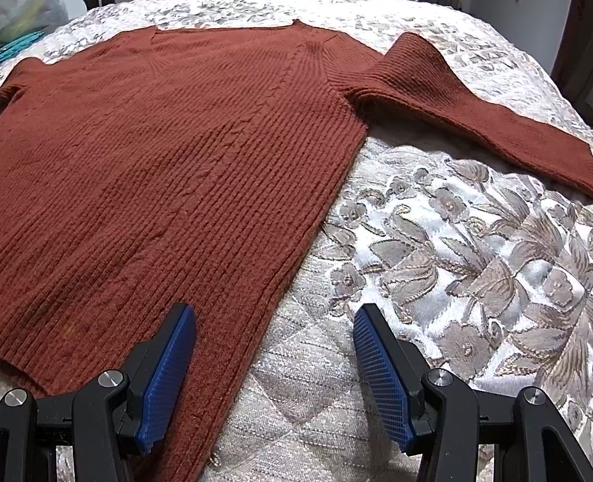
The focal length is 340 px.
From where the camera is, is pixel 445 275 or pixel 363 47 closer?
pixel 445 275

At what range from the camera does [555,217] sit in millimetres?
165

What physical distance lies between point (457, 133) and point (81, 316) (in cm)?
23.2

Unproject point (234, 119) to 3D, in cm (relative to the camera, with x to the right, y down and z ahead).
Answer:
(-3.7, -7.3, 19.4)

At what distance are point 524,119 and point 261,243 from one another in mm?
240

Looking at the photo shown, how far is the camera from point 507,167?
0.623 feet

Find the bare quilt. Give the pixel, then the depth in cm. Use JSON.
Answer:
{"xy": [467, 243], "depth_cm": 15.2}

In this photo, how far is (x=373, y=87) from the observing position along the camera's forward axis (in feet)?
0.638

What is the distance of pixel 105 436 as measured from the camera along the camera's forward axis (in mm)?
55

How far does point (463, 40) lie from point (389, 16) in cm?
11.4

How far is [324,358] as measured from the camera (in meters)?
0.118

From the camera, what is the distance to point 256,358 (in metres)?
0.118

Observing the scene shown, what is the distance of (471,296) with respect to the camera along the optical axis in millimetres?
134

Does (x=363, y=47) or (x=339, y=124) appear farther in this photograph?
(x=363, y=47)

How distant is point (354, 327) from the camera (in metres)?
0.123

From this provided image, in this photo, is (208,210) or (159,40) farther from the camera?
(159,40)

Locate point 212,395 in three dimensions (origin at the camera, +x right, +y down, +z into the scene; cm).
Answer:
(-2.7, 5.2, 10.4)

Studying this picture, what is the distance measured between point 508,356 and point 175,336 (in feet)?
0.419
